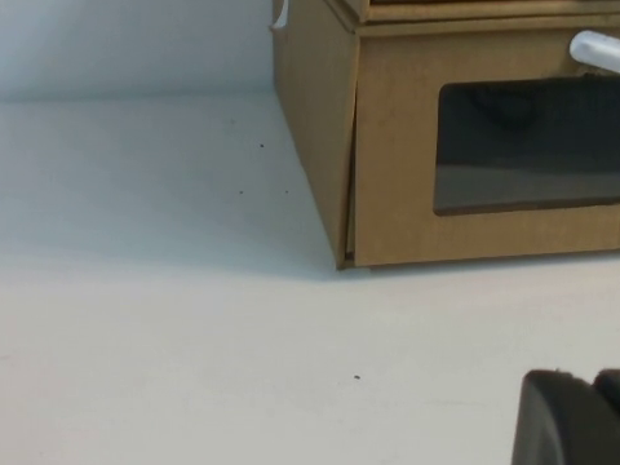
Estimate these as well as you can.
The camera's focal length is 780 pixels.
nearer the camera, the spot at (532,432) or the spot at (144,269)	The spot at (532,432).
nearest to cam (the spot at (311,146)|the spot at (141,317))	The spot at (141,317).
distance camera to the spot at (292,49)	57 cm.
